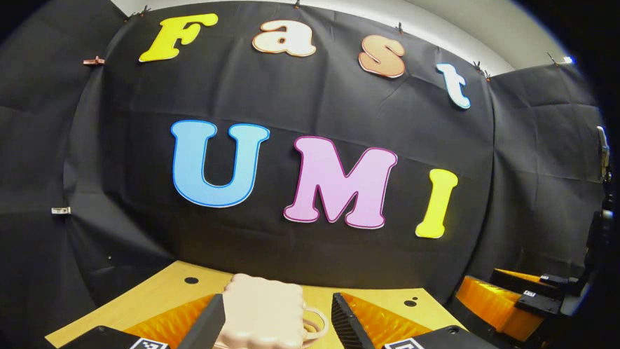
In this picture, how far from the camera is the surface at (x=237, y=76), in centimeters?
70 cm.
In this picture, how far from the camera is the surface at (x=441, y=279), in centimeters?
80 cm.
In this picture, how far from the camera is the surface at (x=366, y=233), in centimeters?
75 cm.
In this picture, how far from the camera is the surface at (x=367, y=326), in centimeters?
9 cm.
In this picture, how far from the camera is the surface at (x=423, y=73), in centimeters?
84 cm.
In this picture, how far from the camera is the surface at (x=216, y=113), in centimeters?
67 cm.
